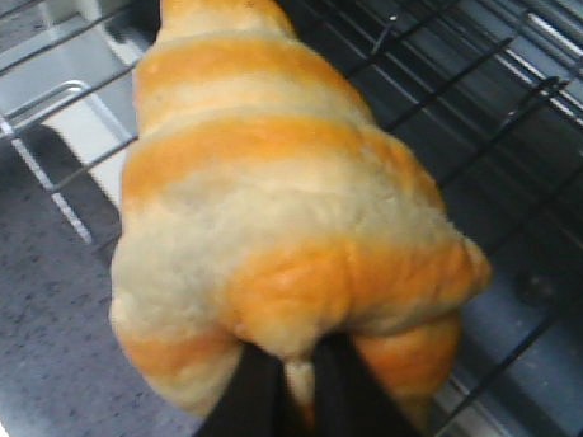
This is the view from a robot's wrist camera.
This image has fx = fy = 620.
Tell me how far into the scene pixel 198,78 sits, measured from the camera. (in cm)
About 13.2 centimeters.
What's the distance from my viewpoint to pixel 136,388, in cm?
It's about 22.3 centimeters away.
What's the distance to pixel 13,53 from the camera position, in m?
0.242 meters, roughly.
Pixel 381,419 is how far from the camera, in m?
Roughly 0.082 meters.
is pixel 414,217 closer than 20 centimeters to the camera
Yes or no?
Yes
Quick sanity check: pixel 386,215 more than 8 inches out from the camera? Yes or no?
No
